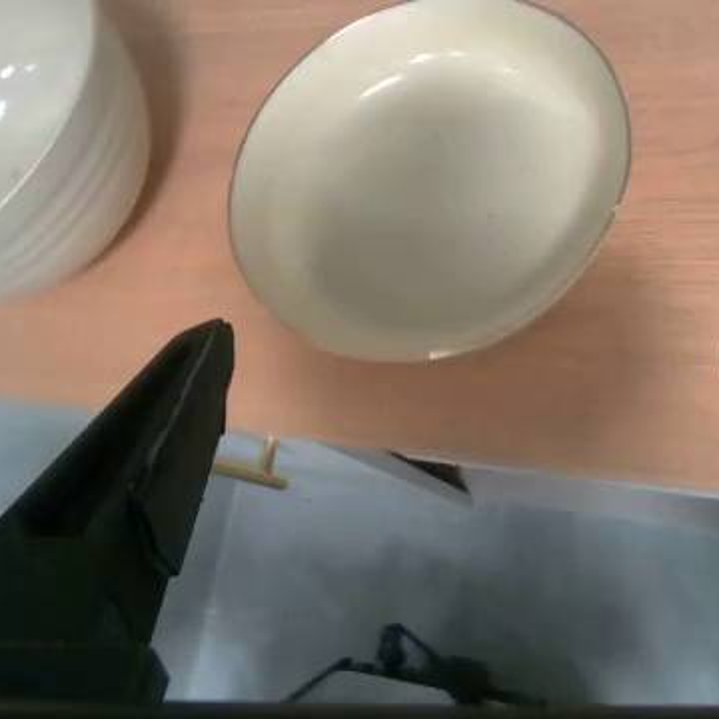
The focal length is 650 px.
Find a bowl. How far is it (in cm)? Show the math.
Position in the image: (428, 182)
Opposite edges: (232, 180), (626, 180)
Span in the image = 626 − 232 = 394 px
True span ≈ 16.3 cm
Depth = focal length × true span ÷ span in the image = 650 × 16.3 ÷ 394 = 26.9 cm
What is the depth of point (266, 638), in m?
1.051
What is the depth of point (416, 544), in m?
1.017
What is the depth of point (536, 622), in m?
0.933
